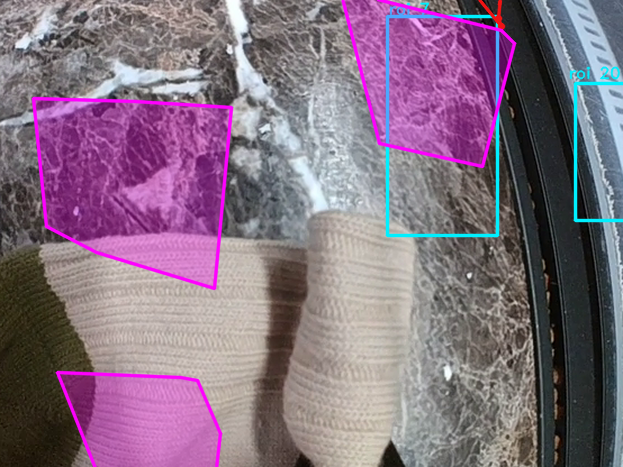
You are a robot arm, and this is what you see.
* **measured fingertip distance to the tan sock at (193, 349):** 2 in
